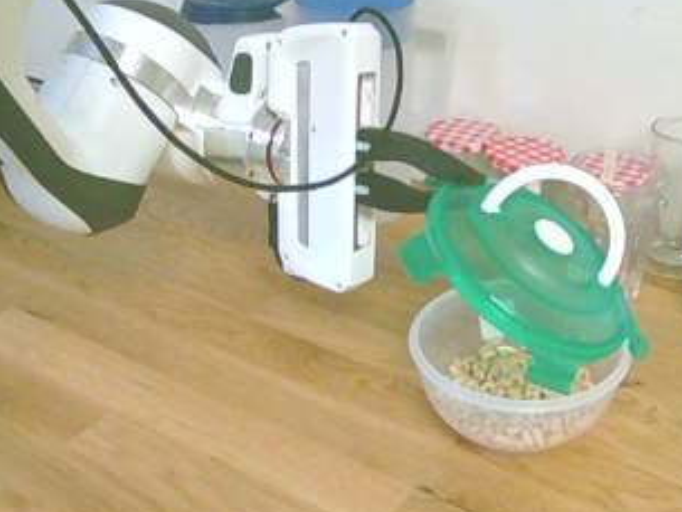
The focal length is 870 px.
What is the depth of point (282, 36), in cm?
63.2
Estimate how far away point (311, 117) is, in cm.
64.5
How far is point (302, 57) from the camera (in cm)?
63.5
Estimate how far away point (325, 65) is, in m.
0.626
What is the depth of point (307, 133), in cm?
65.5
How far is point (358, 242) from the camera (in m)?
0.684
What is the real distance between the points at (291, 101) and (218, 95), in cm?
7.1
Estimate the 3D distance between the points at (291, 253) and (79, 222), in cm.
15.9
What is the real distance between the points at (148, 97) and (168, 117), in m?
0.025
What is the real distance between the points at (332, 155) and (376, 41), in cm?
8.9
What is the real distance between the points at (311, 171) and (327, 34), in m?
0.103
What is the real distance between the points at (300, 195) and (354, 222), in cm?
4.7
